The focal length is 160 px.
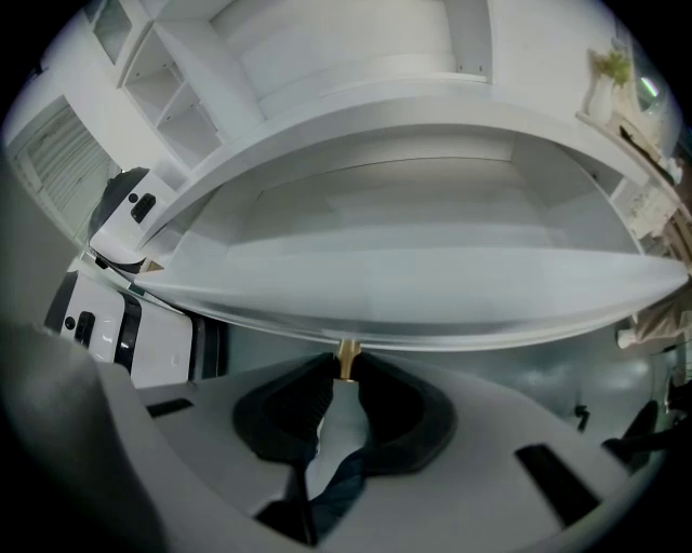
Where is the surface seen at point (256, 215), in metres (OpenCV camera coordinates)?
(-0.168, -0.114, 0.279)

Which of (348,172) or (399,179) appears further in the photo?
(348,172)

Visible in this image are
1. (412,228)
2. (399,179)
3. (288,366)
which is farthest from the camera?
(399,179)

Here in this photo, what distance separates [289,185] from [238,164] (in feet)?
0.713

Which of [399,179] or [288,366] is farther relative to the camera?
[399,179]

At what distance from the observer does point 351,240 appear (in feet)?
0.607

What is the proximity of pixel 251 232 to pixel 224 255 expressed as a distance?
0.070 m

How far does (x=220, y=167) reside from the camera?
0.321 feet

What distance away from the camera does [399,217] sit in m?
0.178

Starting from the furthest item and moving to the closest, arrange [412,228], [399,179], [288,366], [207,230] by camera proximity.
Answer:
[207,230] → [399,179] → [412,228] → [288,366]

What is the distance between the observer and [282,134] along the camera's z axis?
0.255ft

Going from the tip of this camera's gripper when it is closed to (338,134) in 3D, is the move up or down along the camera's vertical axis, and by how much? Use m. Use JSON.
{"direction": "up", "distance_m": 0.134}

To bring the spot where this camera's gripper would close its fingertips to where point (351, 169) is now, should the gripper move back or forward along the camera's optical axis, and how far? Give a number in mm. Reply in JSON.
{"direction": "forward", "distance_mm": 136}

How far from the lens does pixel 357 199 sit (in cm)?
20.9

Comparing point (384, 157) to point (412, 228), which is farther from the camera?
point (384, 157)

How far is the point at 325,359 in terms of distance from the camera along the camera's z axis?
94 mm

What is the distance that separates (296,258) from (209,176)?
5.11 inches

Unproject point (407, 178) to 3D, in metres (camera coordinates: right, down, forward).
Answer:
(0.085, -0.132, 0.196)

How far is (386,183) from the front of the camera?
204 mm

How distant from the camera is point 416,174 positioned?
0.194m

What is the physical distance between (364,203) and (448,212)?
0.336 ft

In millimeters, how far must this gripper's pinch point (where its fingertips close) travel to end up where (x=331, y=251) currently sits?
115

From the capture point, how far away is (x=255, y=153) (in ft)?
0.292

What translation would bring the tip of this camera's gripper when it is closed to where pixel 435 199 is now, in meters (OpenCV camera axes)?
(0.116, -0.144, 0.065)

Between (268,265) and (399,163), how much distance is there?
0.245 meters

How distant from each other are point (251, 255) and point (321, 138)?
0.684ft

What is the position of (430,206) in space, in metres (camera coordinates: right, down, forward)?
(0.100, -0.080, 0.170)
